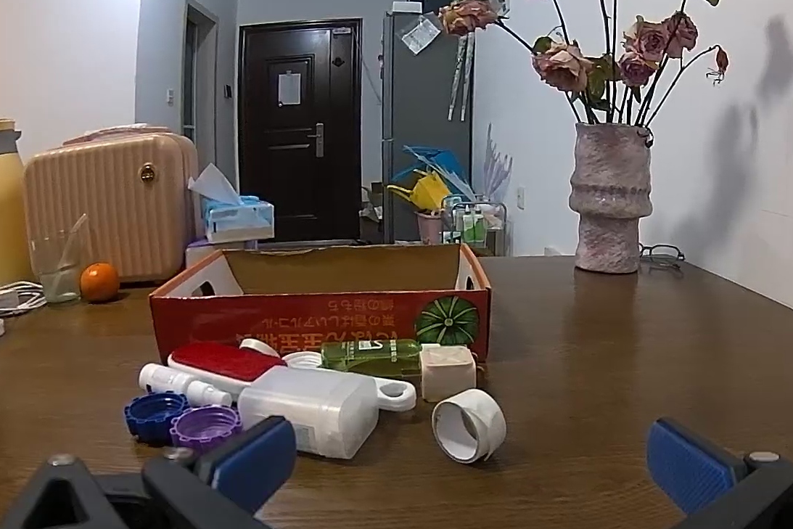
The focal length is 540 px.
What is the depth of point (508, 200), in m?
2.362
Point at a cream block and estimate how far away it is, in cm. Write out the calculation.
Location: (446, 372)
Edge pixels: (420, 374), (475, 370)
Apparent size = sqrt((475 - 420)^2 + (374 - 370)^2) = 55 px
Actual size ≈ 4.3 cm
Distance from the camera = focal length * actual size / apparent size = 540 * 4.3 / 55 = 42.2 cm
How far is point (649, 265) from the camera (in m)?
0.894
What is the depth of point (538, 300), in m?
0.688
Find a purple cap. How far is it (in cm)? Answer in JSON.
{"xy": [204, 428], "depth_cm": 32.7}
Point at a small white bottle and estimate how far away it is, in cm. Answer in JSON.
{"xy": [181, 382], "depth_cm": 37.5}
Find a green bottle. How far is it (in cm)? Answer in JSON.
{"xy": [371, 355], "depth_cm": 44.4}
